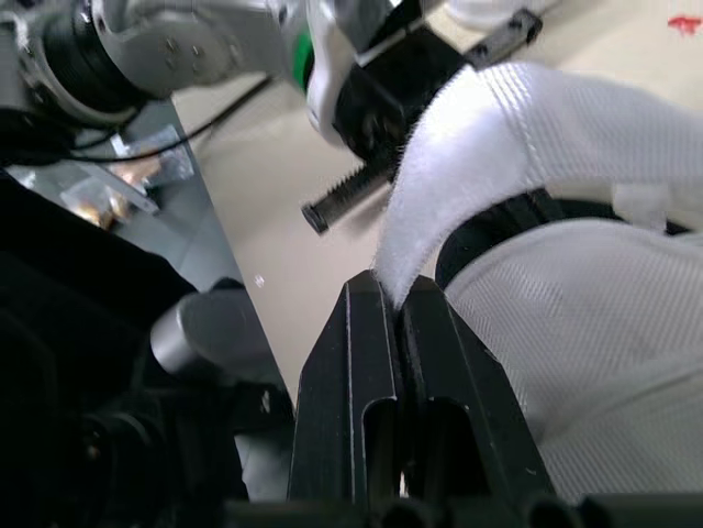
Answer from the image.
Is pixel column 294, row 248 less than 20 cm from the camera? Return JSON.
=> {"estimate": false}
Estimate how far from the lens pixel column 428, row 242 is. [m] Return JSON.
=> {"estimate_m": 0.073}
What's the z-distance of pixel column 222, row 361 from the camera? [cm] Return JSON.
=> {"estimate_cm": 39.7}
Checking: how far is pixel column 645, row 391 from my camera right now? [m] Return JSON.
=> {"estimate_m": 0.079}
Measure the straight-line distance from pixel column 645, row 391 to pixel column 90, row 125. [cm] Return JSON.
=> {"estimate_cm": 29.7}
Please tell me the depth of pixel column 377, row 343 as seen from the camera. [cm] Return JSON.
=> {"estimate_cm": 6.7}
